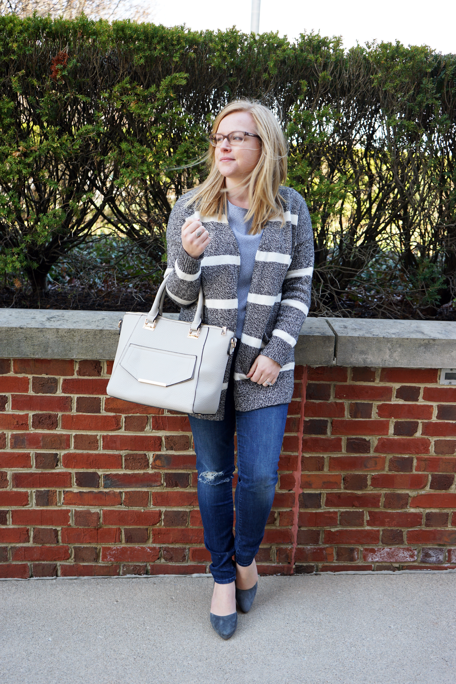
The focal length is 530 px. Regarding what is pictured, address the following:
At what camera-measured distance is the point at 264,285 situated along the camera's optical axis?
193 cm

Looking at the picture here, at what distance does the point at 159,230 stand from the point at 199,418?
156 centimetres

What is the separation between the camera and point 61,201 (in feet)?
10.3

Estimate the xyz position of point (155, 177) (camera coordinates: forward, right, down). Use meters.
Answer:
(3.00, -0.41, -0.92)

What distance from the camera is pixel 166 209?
10.5 feet

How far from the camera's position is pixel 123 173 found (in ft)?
9.46

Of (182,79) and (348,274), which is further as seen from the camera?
(348,274)

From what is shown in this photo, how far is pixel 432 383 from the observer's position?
8.14 feet

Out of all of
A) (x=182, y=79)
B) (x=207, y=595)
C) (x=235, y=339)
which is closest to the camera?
(x=235, y=339)

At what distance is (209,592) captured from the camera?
2.46m

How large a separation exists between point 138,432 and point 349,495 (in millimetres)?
1060

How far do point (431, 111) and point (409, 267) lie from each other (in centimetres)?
92

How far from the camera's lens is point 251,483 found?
207 centimetres

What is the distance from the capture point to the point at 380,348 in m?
2.37

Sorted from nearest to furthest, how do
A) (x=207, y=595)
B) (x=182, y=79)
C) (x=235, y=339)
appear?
(x=235, y=339) → (x=207, y=595) → (x=182, y=79)

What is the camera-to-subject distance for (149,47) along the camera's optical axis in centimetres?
286

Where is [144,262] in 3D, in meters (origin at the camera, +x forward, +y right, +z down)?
(3.38, -0.53, -0.50)

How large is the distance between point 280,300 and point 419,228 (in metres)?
1.66

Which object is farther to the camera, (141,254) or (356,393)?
(141,254)

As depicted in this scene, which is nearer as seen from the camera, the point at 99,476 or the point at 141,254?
the point at 99,476

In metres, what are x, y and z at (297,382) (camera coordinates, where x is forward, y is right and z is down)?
(2.43, 0.32, 0.18)

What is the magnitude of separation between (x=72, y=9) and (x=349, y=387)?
1154 cm

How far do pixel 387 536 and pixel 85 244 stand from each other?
2.65 metres
